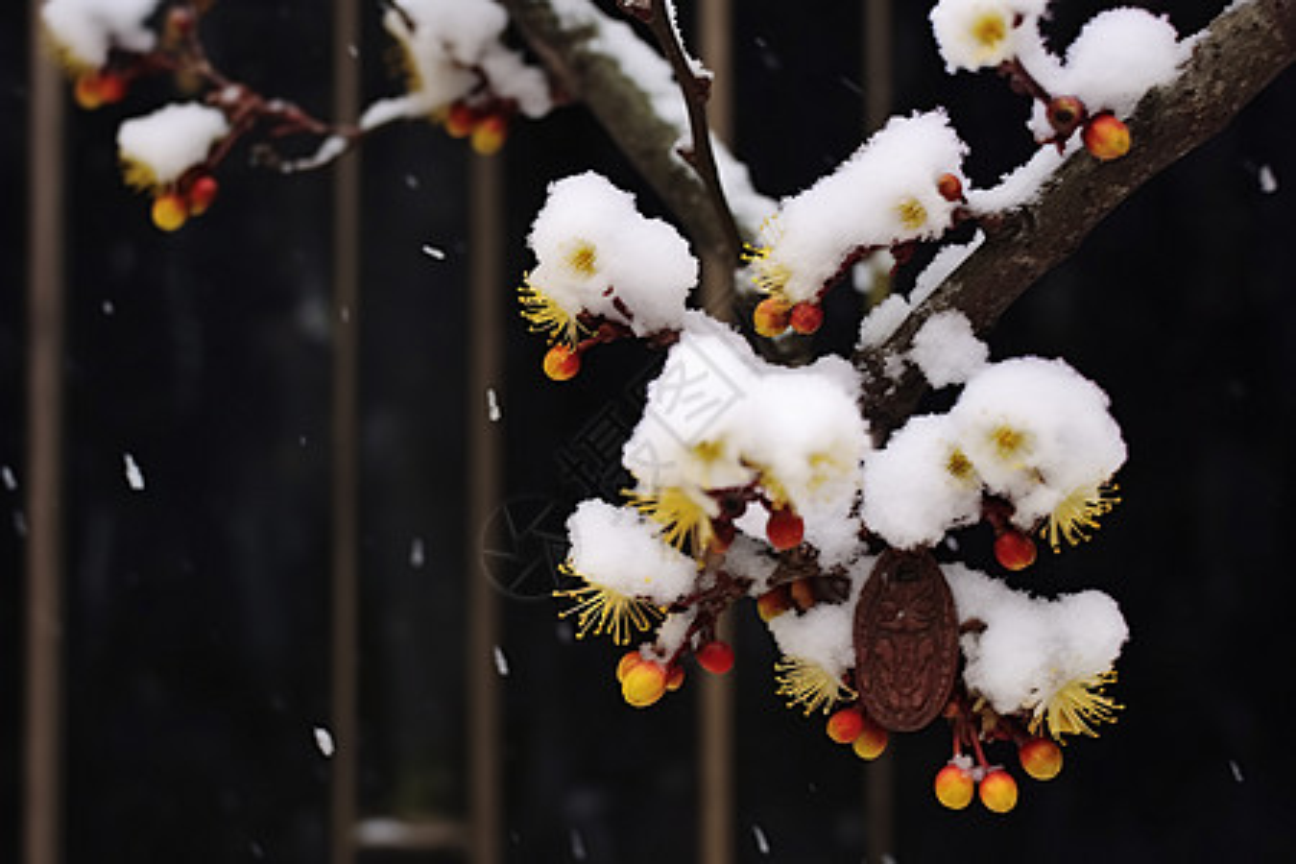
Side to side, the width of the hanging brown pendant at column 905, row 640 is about 0.02 m.
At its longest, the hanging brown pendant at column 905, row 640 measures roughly 0.03 m.
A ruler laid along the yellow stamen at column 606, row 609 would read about 0.02 m.
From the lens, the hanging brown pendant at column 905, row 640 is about 0.45 m away.
